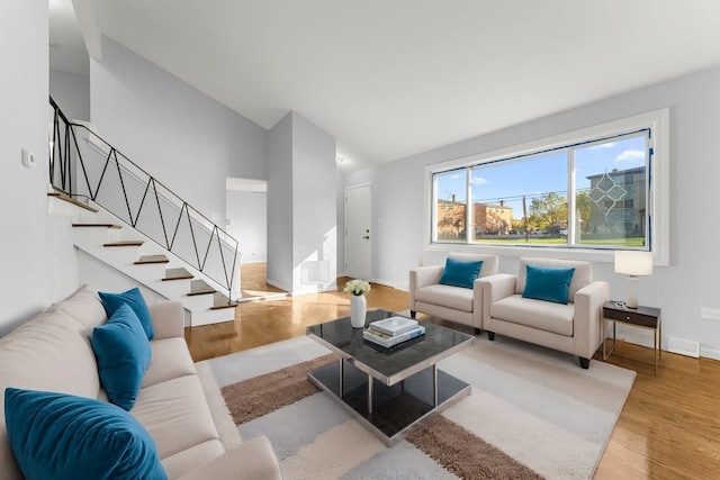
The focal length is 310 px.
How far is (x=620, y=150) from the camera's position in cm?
334

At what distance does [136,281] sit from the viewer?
3621mm

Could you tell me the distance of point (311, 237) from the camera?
5637 millimetres

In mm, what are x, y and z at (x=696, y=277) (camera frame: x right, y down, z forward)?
(3061, 337, 2807)

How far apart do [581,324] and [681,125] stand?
6.97ft

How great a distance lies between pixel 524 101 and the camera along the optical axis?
3607 millimetres

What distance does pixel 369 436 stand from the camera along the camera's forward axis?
1.78 m

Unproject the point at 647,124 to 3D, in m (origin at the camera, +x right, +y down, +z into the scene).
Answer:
(2.84, -1.15, 3.06)

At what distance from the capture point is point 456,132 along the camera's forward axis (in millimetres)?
4566

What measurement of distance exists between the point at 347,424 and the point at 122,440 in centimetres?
141

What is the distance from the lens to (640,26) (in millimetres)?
2473

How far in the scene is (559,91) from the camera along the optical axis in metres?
3.33

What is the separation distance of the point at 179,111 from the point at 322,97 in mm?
2722

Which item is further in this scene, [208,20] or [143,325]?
[208,20]

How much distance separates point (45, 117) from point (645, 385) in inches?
188

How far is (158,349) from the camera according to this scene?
2014 millimetres

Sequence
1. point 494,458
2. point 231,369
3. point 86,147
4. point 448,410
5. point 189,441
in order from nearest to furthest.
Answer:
point 189,441 < point 494,458 < point 448,410 < point 231,369 < point 86,147

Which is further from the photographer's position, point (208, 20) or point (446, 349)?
point (208, 20)

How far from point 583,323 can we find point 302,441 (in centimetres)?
237

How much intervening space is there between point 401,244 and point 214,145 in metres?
3.98

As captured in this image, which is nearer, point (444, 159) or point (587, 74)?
point (587, 74)

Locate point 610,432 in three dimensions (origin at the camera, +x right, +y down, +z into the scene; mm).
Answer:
(1467, 1128, 1811)

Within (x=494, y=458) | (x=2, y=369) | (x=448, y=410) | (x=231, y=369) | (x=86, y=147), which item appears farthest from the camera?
(x=86, y=147)
